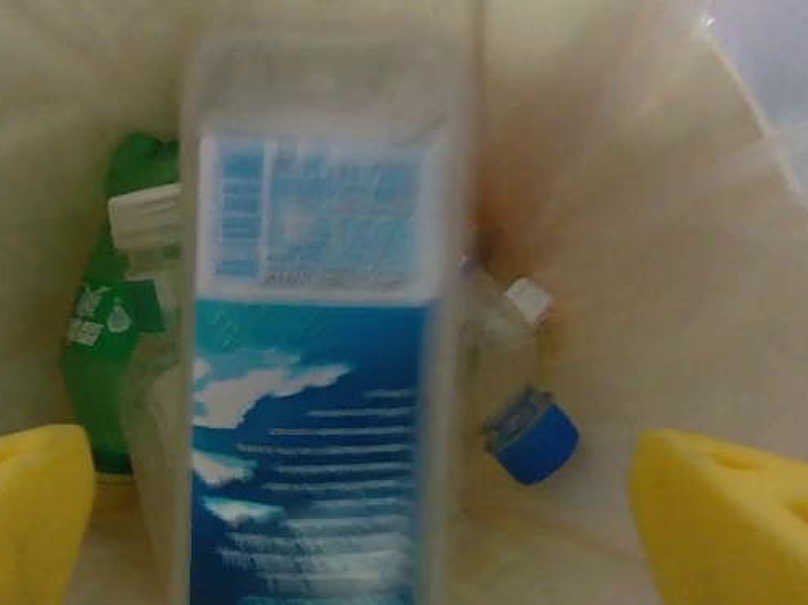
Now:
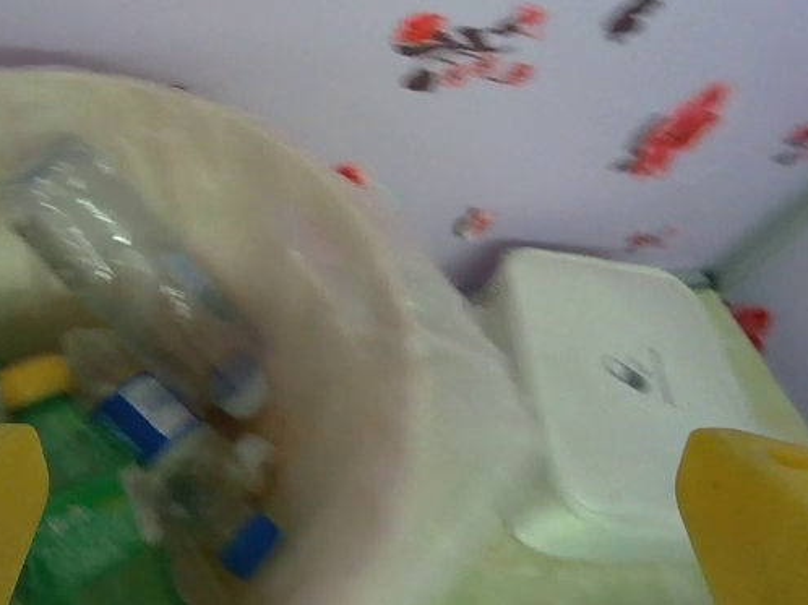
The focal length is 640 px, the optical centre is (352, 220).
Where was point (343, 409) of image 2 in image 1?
[781, 326]
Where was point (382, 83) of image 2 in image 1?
out of view
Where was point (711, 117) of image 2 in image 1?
out of view
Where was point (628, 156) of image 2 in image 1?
out of view
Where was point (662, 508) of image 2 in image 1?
out of view
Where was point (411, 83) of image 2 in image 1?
out of view
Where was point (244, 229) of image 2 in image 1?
out of view
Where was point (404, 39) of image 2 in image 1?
out of view
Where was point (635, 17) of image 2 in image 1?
out of view
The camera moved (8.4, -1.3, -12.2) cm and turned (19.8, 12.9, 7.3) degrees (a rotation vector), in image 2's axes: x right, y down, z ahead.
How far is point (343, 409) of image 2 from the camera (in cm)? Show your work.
In image 1: (781, 326)
Lens distortion: small
With the camera's turn undone = (781, 326) rotated by (-19.8, -12.9, -7.3) degrees = (651, 499)
Shift in x = 651 − 343 = 308 px
Pixels from centre = 651 − 352 = 299 px
Depth = (focal length × move right − pixels from centre × move ahead) ÷ shift = (640 × 8.4 − 299 × (-12.2)) ÷ 308 = (5376 − (-3647.8)) ÷ 308 = 9023.8 ÷ 308 = 29.3 cm
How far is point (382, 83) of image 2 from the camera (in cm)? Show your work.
In image 1: out of view, so can't triangulate
Estimated depth ≈ 43.9 cm
